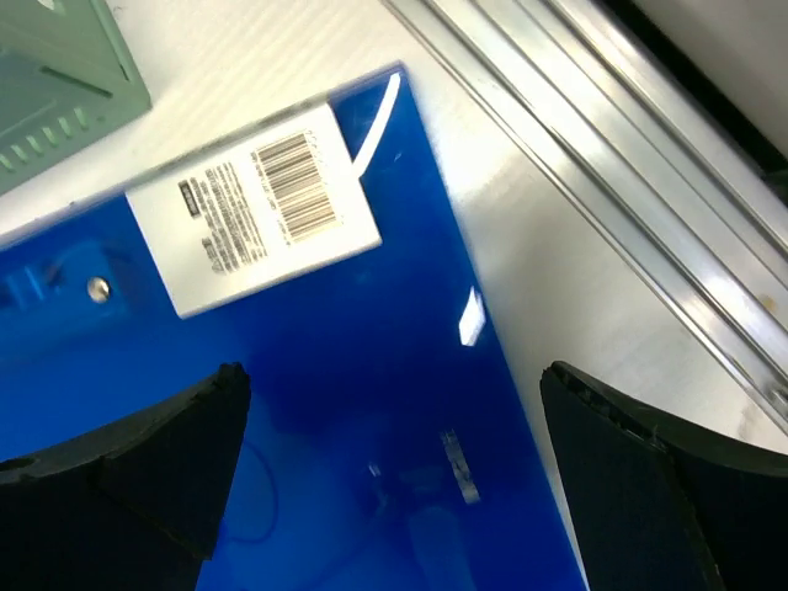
Q: Does the white barcode label at (255, 212) measure wider than 2 cm across?
A: Yes.
Q: What depth would a depth sensor at the camera report for the blue folder? Use cm.
A: 16 cm or so.
Q: What's the as-the-crow-flies distance from the white barcode label at (255, 212) to the blue folder at (389, 473)? Use cm.
A: Roughly 9 cm.
Q: depth of the white barcode label at (255, 212)
Use cm.
A: I'd say 15 cm.
